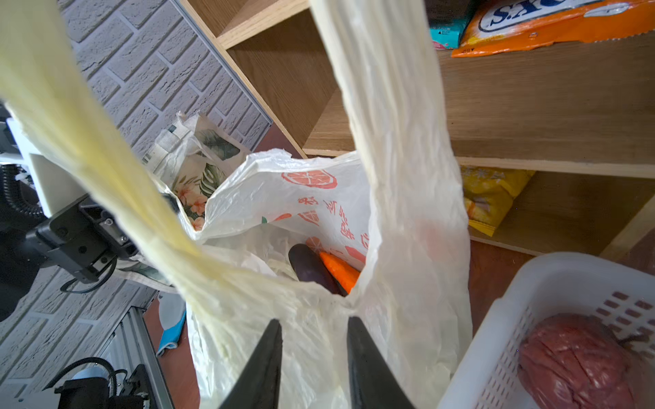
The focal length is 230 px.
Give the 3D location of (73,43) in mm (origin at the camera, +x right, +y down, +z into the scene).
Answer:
(-522, -318, 500)

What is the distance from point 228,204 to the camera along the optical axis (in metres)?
0.228

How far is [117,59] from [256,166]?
0.613 meters

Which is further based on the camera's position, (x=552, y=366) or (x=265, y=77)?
(x=265, y=77)

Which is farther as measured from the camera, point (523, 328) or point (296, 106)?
point (296, 106)

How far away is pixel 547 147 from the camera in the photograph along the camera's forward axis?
16.7 centimetres

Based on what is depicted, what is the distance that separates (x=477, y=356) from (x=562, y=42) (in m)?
0.259

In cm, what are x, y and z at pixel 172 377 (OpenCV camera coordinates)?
(-28.9, 34.1, 47.0)

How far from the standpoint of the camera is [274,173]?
0.221m

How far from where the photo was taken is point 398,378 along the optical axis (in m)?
0.181

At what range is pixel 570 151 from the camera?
0.520ft

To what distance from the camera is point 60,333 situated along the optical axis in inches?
22.97

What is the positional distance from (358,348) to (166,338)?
621mm

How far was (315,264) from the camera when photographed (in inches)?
13.85

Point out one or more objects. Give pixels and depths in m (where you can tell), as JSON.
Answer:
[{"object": "dark aubergine", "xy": [308, 265]}, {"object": "carrot", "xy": [340, 271], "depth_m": 0.338}, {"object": "cream canvas tote", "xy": [199, 166], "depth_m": 0.359}]

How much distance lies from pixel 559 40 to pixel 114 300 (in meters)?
0.981

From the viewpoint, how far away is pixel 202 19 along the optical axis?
0.209m

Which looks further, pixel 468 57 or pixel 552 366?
pixel 468 57
